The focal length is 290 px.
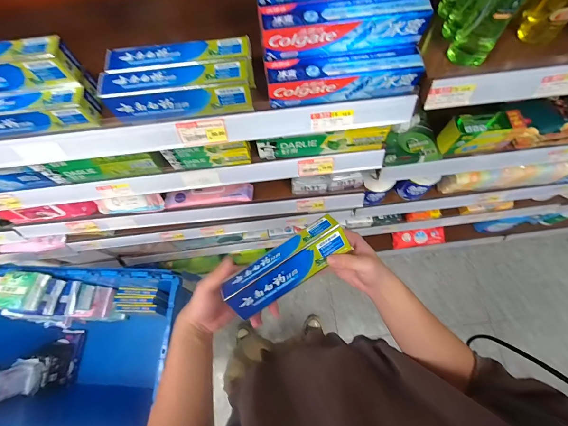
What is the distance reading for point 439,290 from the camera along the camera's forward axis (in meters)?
1.690

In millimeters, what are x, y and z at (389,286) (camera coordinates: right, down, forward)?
(164, 114, 443)

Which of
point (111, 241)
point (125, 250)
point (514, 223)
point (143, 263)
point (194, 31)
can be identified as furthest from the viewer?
point (514, 223)

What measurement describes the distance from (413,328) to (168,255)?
1.106m

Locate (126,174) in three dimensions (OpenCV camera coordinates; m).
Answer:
(-0.302, -0.074, 0.548)

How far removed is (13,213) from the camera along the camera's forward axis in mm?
698

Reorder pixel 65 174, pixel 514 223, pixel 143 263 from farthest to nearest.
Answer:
pixel 514 223
pixel 143 263
pixel 65 174

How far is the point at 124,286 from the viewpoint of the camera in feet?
3.543

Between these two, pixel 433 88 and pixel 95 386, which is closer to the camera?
pixel 433 88

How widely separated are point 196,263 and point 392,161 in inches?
39.78

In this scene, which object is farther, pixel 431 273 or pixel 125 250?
pixel 431 273

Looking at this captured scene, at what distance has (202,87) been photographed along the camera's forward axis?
35.9 cm

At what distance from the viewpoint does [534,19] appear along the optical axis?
40.0cm

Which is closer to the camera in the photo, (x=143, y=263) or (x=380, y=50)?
(x=380, y=50)

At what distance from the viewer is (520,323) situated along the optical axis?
1.651 metres

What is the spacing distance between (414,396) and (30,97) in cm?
64.1

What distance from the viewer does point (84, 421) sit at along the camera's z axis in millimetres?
1076

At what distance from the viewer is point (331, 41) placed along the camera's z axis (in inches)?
14.31

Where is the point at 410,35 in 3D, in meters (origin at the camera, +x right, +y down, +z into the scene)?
(0.164, -0.230, 0.371)

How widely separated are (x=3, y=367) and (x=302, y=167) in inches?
46.68

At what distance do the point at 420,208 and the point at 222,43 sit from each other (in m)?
0.933

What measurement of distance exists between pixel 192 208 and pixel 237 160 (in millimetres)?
252

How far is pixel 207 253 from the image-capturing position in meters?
1.225
